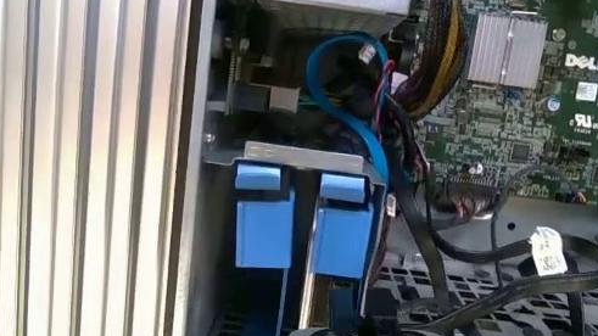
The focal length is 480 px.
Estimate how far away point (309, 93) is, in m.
0.24
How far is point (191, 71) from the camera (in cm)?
16.2
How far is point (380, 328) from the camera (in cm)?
12.9
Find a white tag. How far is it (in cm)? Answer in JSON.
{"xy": [545, 241], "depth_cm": 21.2}
